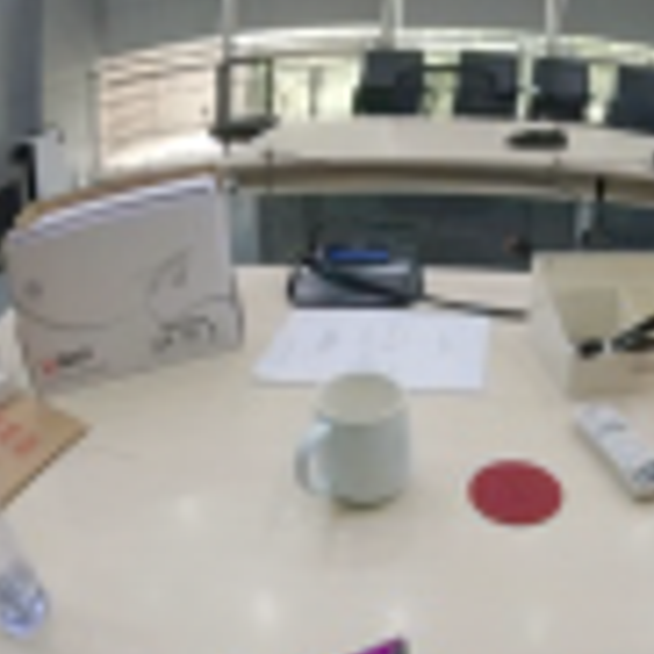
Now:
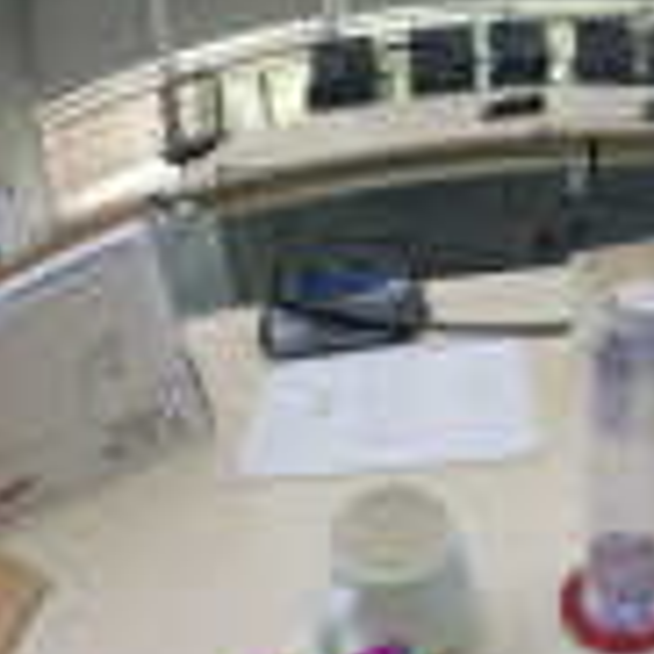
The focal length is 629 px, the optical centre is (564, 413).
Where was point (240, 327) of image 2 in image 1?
[273, 278]
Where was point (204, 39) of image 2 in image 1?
[266, 25]
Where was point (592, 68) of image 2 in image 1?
[627, 114]
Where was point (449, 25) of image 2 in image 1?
[497, 52]
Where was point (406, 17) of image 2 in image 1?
[458, 39]
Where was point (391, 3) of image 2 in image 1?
[447, 22]
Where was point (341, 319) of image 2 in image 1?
[354, 283]
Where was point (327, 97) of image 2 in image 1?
[371, 102]
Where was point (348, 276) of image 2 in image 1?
[366, 252]
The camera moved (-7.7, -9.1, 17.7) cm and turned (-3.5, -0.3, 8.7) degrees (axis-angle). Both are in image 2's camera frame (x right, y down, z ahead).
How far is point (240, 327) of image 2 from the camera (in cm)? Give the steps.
In image 1: (273, 278)
Lens distortion: too large to triangulate
Depth by eye ≈ 76.7 cm
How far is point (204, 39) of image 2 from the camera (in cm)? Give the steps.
In image 1: (266, 25)
Lens distortion: too large to triangulate
Depth by eye ≈ 359.5 cm
